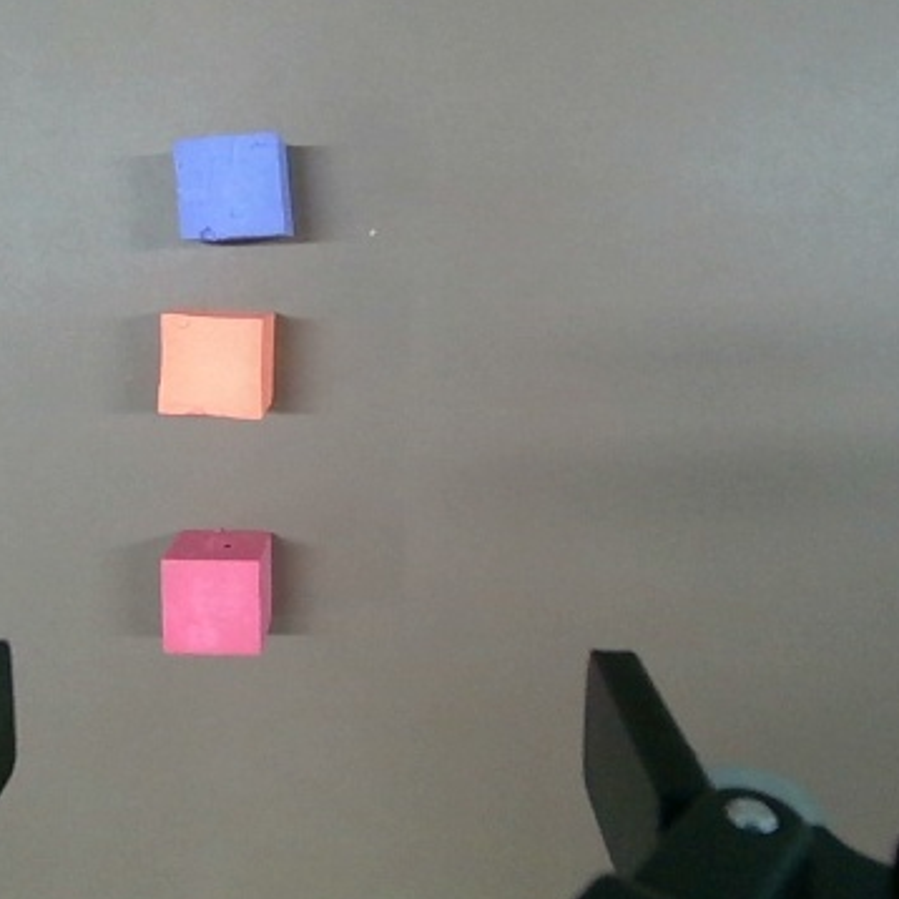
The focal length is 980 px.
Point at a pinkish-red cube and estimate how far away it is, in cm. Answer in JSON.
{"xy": [217, 591], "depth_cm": 58.2}
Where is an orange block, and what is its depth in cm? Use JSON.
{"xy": [217, 362], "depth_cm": 56.4}
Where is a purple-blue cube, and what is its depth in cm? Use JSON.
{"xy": [232, 189], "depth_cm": 56.1}
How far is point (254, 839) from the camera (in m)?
0.658
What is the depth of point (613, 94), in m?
0.609
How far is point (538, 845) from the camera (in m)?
0.654
